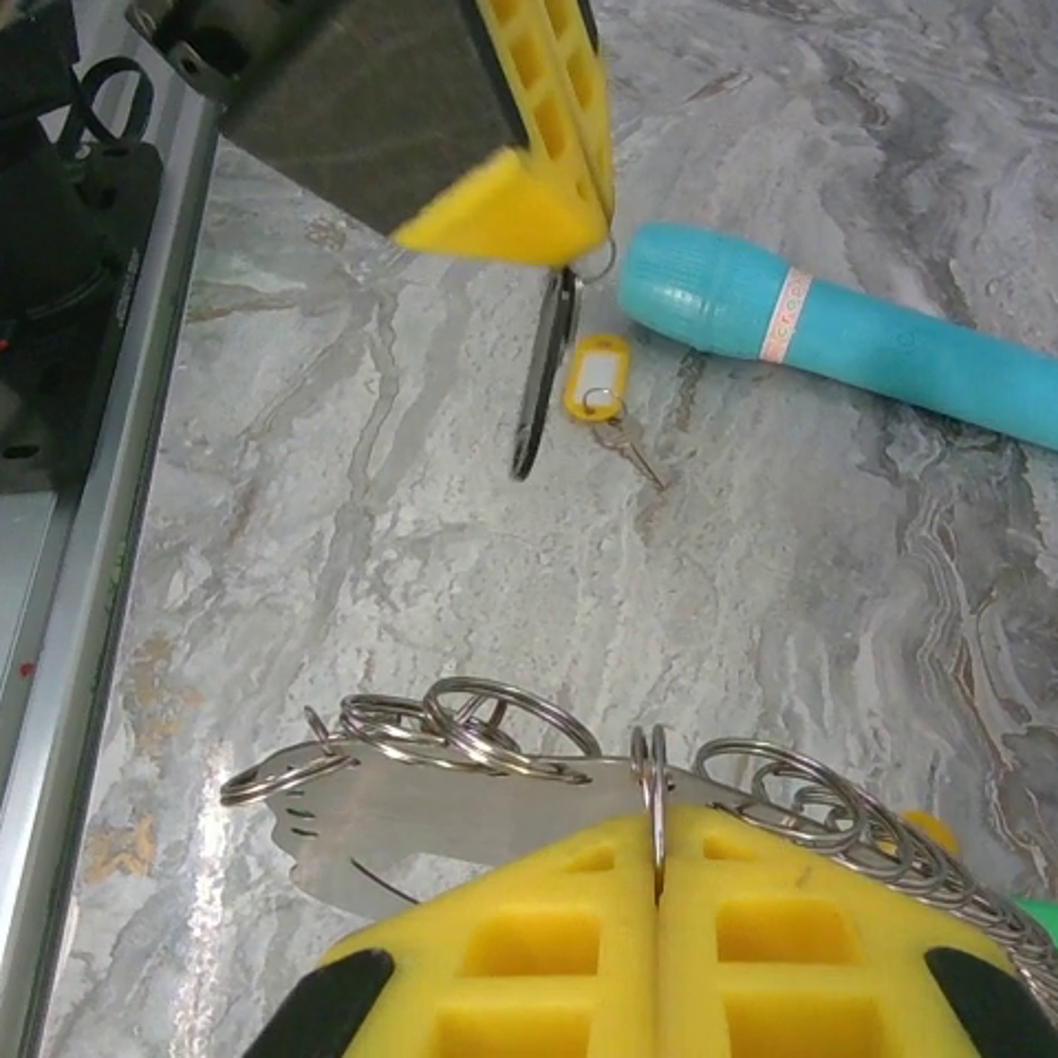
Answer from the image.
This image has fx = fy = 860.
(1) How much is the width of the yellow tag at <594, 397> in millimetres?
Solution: Somewhere near 22 mm.
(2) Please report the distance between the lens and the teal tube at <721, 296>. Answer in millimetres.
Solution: Estimated at 321 mm.
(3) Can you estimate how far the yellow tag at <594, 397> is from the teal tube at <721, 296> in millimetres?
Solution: They're about 61 mm apart.
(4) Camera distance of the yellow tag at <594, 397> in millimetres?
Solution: About 326 mm from the camera.
